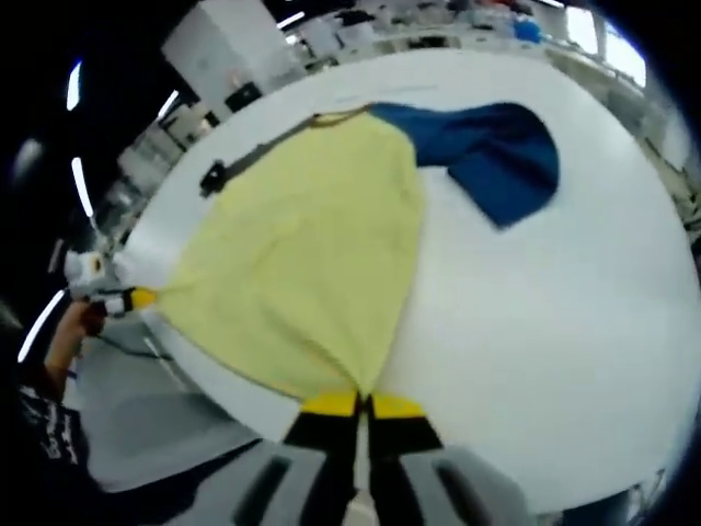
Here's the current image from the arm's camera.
So how far away from us is the point at 342,328 in this picture in cm? Number only.
14.9
So how far away from us is the point at 440,369 in this picture in cm? Number only.
13.2
So how far away from us is the point at 269,179 in this picture in cm? Number only.
30.5
